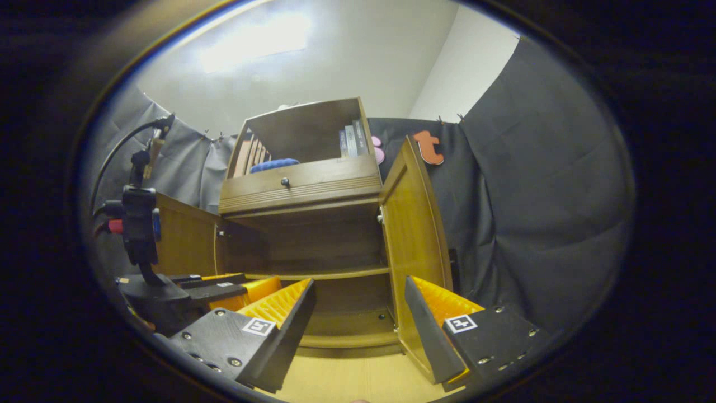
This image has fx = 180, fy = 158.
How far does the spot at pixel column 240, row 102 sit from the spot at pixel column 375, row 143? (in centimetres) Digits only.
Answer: 209.4
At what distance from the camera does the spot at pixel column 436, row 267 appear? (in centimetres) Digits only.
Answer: 19.3
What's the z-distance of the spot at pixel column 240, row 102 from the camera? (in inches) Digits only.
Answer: 63.6
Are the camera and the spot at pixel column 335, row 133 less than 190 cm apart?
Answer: yes
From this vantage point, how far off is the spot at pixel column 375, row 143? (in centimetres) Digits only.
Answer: 103.2
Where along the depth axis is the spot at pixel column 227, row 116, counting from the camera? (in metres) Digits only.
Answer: 1.738
